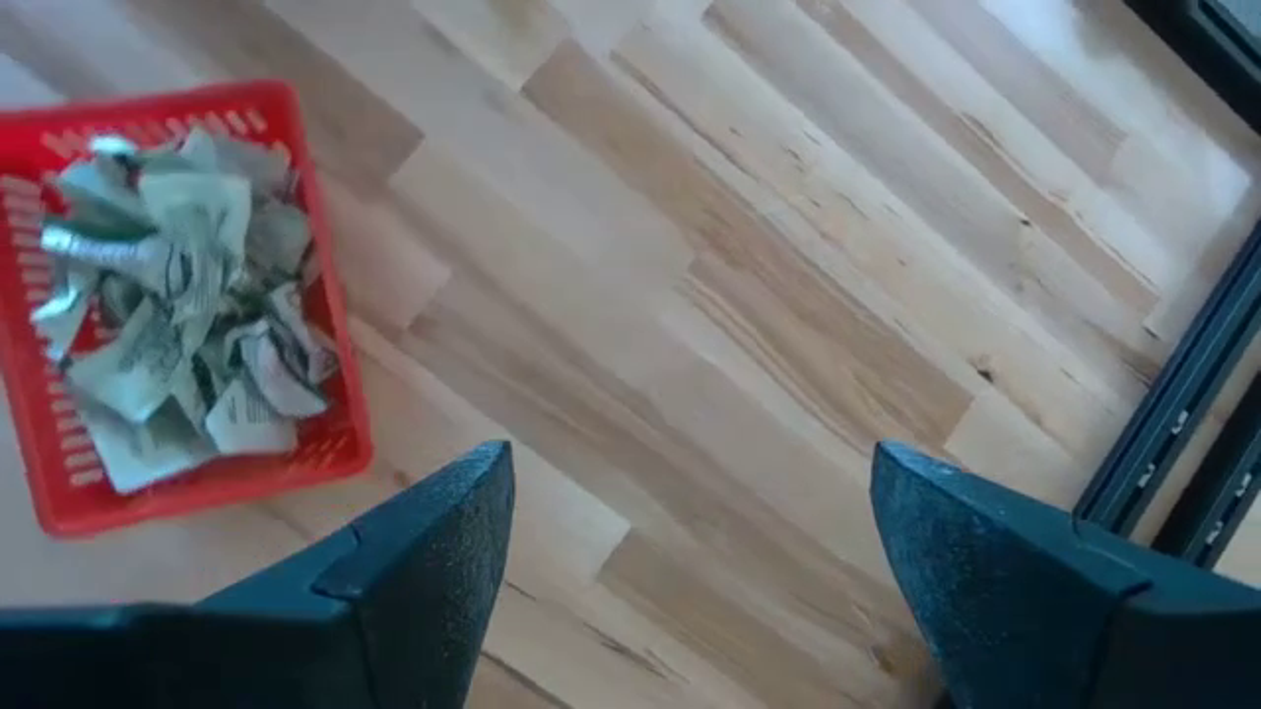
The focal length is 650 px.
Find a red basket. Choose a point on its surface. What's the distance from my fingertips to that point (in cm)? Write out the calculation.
Where the fingertips would meet: pixel (701, 467), depth ≈ 10.9 cm
Red basket: pixel (247, 111), depth ≈ 24.7 cm
Forward = object depth - fingertip depth = 24.7 - 10.9 = 13.8 cm
Right of the fingertips ≈ -16.3 cm
Down from the fingertips ≈ -11.4 cm
Total distance = √(forward² + right² + down²) = √(13.8² + (-16.3)² + (-11.4)²) = 24.2 cm
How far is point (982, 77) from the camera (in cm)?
35.8
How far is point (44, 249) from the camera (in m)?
0.240
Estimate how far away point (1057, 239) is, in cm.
36.6
